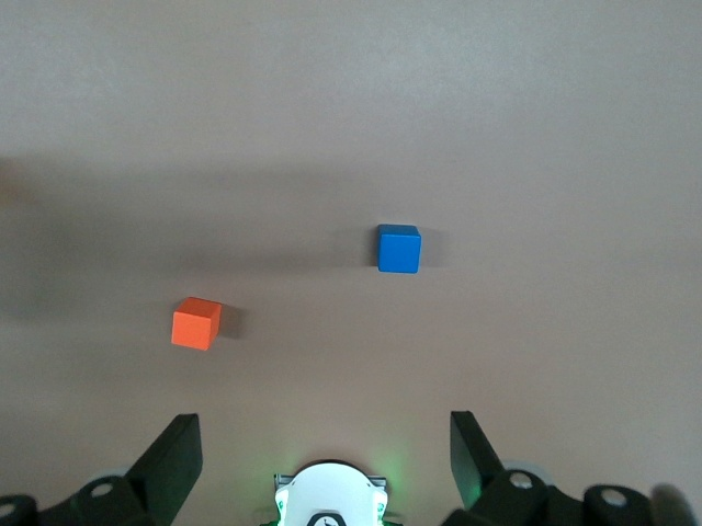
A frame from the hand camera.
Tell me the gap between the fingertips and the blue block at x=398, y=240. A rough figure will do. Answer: It's 14 in.
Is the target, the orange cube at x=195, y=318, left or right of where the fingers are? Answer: My answer: left.
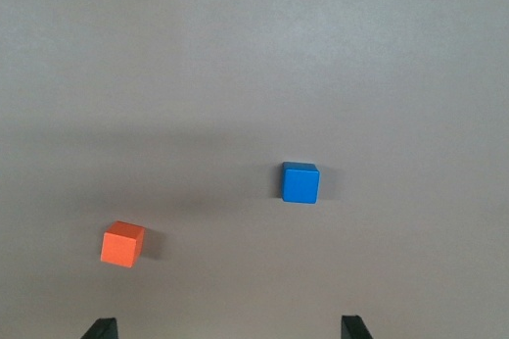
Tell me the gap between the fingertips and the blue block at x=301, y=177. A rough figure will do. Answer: It's 15 in.
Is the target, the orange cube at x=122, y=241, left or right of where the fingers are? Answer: My answer: left.
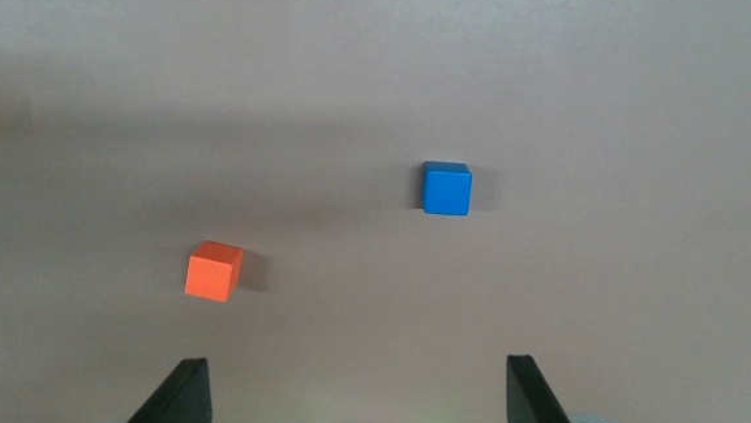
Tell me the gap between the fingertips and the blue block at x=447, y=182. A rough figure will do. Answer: It's 16 in.
